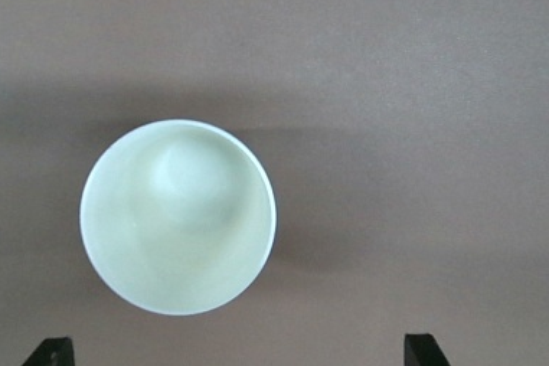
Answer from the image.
Prompt: The white cup located at (177, 203) — how much sideways and how much up or down to line up, in mm? No need to be exact.
Response: left by 39, up by 12

